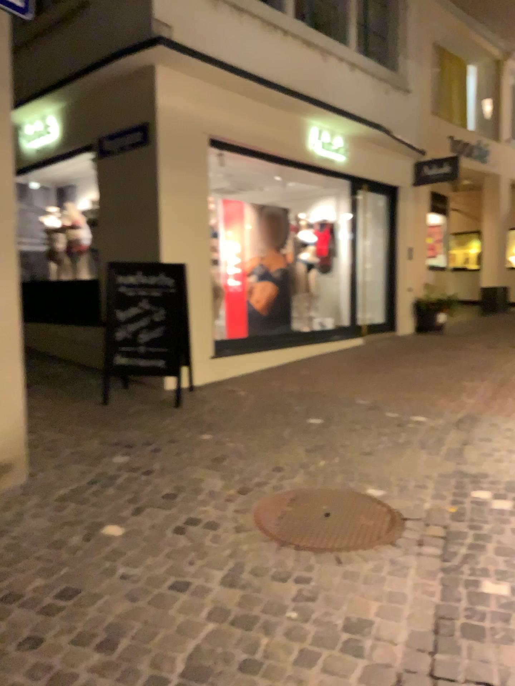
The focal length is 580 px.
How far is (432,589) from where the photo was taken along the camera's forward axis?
7.29 ft

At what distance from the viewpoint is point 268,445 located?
393 centimetres

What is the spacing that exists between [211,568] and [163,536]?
36cm

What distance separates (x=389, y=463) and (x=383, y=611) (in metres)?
1.55

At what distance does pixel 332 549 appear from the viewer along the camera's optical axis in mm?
2555

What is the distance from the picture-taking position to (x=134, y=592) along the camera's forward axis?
2219 millimetres

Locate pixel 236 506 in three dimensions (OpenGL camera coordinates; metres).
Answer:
(-0.11, -0.89, -3.00)

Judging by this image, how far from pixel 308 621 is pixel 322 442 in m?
1.99

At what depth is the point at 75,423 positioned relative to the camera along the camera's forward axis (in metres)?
4.34

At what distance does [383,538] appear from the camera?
2.65m

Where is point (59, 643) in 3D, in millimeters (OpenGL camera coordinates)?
(-658, -1027, -1930)

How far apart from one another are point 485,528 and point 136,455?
209 centimetres

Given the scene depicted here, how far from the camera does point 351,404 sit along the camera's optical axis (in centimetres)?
489

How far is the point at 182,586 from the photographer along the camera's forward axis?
88.9 inches

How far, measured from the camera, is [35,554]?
2516 mm

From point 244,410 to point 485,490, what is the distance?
211 centimetres

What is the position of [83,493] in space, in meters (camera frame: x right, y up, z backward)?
(-0.94, -0.86, -3.14)
